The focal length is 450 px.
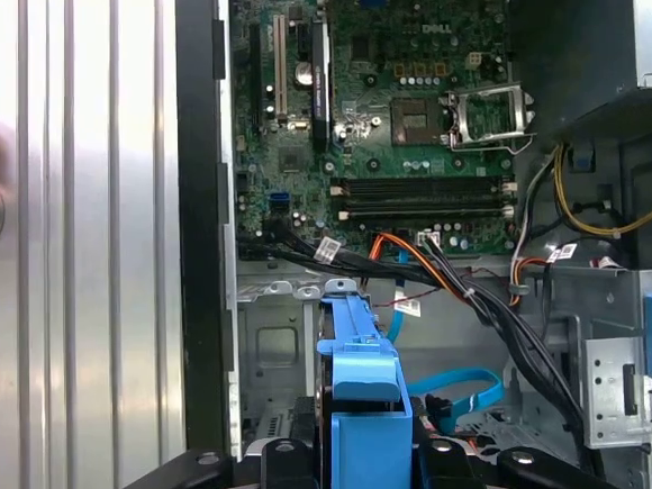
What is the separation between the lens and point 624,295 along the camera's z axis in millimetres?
261

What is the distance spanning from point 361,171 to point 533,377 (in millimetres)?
209

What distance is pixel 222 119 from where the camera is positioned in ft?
0.761

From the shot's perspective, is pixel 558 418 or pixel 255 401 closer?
pixel 558 418

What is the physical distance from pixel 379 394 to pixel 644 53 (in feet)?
0.868

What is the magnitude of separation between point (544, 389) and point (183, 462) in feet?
0.821

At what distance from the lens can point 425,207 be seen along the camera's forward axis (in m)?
0.379

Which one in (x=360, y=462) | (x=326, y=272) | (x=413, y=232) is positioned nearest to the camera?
(x=360, y=462)

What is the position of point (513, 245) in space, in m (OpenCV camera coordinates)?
(0.164, 0.001, 0.390)

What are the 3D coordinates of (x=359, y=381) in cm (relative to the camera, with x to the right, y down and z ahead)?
(0.9, 3.7, 11.9)

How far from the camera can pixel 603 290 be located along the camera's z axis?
0.919 feet

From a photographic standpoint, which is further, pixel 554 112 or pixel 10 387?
pixel 10 387

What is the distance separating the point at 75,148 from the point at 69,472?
0.286m

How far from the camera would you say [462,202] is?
381 millimetres

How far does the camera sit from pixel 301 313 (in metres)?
0.398

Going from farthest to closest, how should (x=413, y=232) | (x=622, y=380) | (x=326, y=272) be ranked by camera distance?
(x=413, y=232)
(x=326, y=272)
(x=622, y=380)

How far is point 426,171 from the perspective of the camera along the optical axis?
0.390 meters

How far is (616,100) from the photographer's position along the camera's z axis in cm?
27.5

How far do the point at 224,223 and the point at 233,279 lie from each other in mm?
29

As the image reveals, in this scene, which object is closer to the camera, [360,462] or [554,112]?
[360,462]

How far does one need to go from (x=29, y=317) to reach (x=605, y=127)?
0.501 metres

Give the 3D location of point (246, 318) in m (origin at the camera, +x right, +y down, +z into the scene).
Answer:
(-0.070, 0.065, 0.393)

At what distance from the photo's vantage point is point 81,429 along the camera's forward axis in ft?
1.275
